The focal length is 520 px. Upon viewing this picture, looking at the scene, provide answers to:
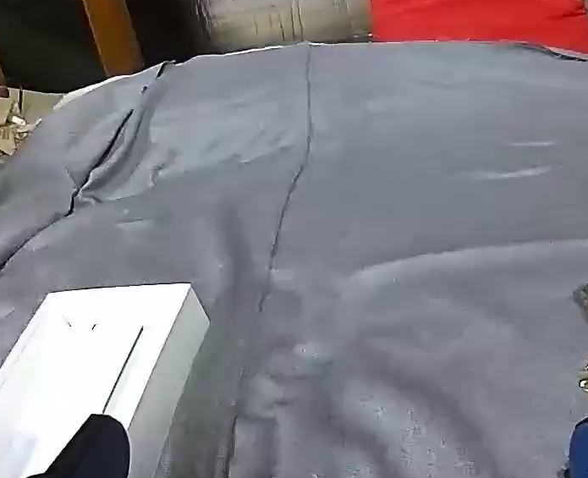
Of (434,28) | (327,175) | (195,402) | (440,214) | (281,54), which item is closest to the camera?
(195,402)

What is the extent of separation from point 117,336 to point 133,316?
2.3 centimetres

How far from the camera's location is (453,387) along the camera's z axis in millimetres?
270

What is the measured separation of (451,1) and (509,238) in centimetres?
60.7

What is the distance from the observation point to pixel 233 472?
0.256m

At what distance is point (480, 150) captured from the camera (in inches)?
19.30

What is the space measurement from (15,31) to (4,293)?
2.381ft

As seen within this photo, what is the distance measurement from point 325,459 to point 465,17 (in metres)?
0.772

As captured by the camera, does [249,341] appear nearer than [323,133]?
Yes

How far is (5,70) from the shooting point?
0.985 metres

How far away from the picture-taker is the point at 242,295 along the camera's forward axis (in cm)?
38.1

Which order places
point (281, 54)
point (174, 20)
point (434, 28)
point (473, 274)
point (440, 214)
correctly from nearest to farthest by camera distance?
point (473, 274) < point (440, 214) < point (281, 54) < point (434, 28) < point (174, 20)

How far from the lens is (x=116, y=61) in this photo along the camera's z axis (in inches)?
37.29

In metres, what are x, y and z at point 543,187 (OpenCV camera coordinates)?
(0.211, -0.046, 0.405)

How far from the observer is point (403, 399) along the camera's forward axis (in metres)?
0.274

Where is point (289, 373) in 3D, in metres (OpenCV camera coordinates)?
(-0.003, 0.083, 0.316)

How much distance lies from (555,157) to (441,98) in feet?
0.739

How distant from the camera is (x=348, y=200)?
47.1cm

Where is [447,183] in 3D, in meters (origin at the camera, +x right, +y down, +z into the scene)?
(0.137, -0.051, 0.453)

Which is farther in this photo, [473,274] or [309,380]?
[473,274]

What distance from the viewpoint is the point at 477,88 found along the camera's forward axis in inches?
25.08

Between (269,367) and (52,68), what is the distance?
3.091 feet

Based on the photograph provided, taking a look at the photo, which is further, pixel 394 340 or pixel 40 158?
pixel 40 158
